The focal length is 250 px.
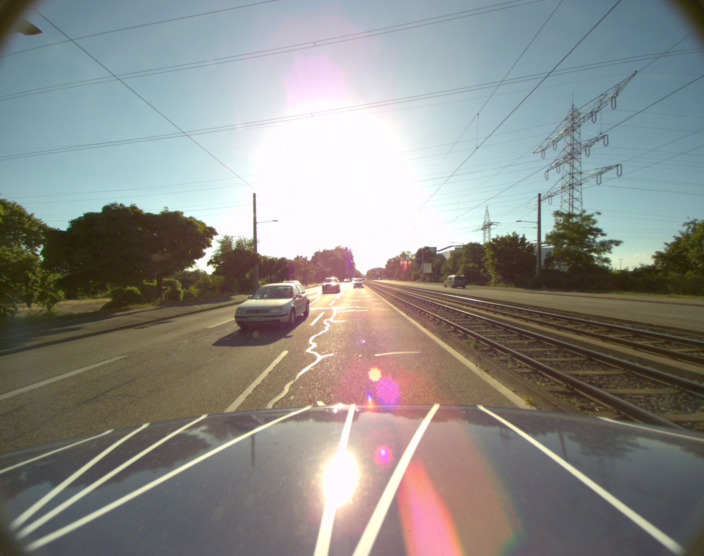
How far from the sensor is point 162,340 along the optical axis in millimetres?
7329

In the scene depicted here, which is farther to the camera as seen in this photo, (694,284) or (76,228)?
(694,284)

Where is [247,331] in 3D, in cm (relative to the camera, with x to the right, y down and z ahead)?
(-343, 165, 803)

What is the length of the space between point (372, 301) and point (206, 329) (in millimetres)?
10148

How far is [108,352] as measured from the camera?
6.16 metres

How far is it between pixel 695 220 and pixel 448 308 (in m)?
19.4

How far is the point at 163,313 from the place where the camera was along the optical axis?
12213mm

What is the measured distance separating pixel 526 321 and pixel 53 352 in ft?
46.1

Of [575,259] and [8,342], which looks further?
[575,259]

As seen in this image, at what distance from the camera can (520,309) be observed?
491 inches

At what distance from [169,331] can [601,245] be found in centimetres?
3693

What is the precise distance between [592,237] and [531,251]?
6480 mm

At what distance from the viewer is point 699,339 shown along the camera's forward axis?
6.11 meters

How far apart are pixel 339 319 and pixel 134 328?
24.5 ft

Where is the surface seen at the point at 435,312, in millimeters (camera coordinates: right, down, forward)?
(4085, 1566, 12305)

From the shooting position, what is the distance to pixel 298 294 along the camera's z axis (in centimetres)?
950

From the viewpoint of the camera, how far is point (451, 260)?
70.7 metres

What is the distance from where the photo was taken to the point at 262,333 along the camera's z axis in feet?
25.5

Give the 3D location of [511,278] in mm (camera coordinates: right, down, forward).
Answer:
(22673, -305, 35359)

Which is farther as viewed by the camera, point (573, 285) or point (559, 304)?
point (573, 285)

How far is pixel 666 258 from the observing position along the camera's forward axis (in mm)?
17565

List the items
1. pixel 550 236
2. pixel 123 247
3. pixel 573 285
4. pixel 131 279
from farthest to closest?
pixel 550 236
pixel 573 285
pixel 131 279
pixel 123 247

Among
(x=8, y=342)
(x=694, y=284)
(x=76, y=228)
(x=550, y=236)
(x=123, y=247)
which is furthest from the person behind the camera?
(x=550, y=236)
